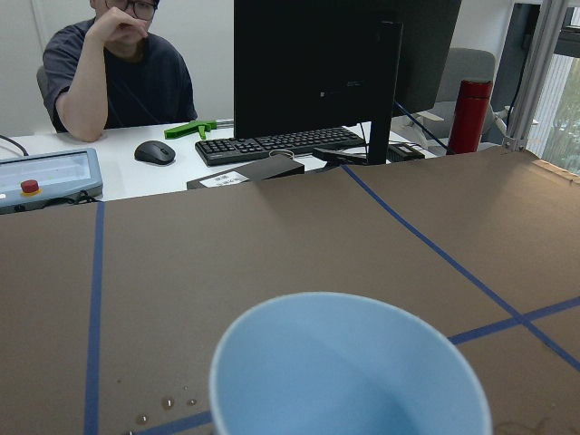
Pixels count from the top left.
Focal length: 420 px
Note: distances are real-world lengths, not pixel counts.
Operator: How far is point (x=544, y=287) from point (x=442, y=224)? Roughly is fine. Don't use digits.
Robot: fifteen centimetres
Operator: So how far away from us is point (x=544, y=287) in this picture? Roughly is fine. Don't use digits.
Robot: forty-six centimetres
Operator: Range to point (x=138, y=218)? Roughly is fine. Don't use digits.
Robot: fifty-seven centimetres
Operator: Check whether the distance from the camera to point (x=49, y=67) exceeds 220 centimetres.
Robot: no
Operator: Which has more distance from the camera: point (x=10, y=242) or point (x=475, y=209)?
Robot: point (x=475, y=209)
Operator: Does point (x=409, y=180) lie farther from the camera than point (x=442, y=224)?
Robot: yes
